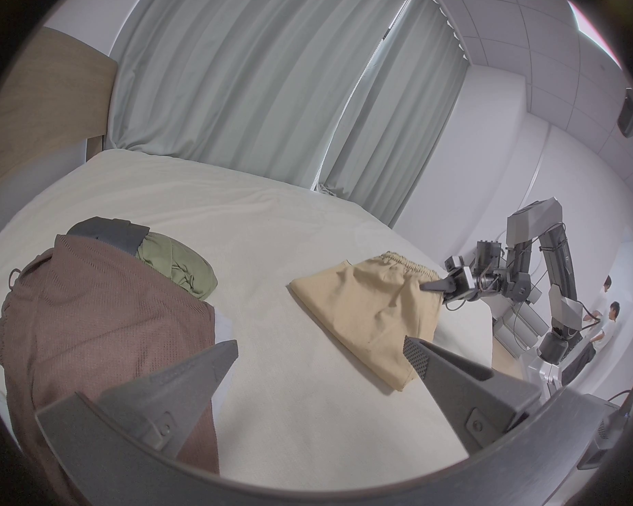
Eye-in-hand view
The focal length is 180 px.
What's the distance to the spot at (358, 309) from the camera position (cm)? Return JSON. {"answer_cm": 30.5}
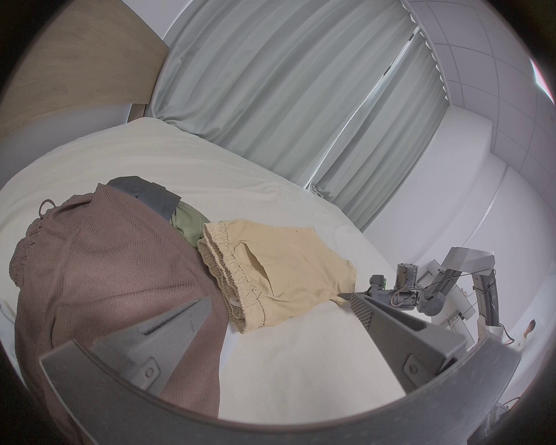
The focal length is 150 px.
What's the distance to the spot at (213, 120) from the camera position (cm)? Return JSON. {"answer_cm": 83.6}
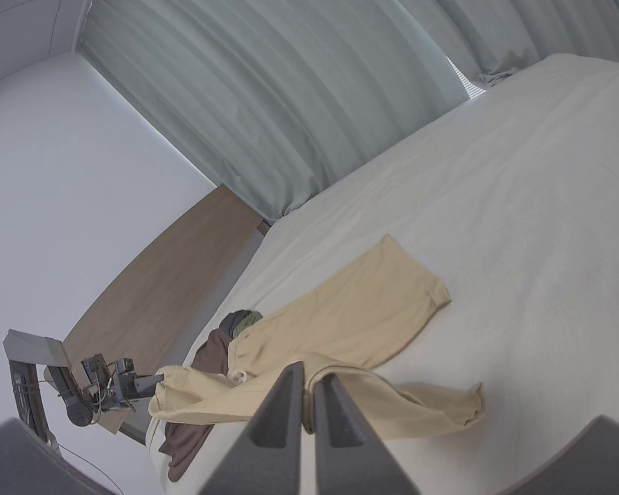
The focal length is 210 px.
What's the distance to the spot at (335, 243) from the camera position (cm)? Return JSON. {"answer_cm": 63.0}
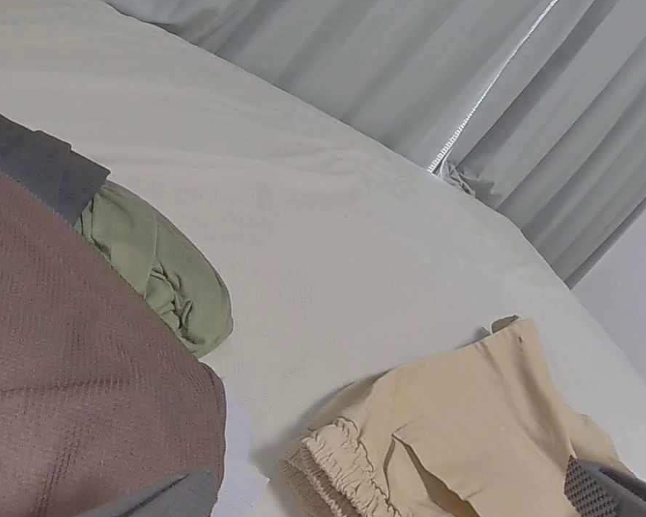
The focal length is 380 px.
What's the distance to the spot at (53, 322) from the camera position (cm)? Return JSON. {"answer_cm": 16.0}
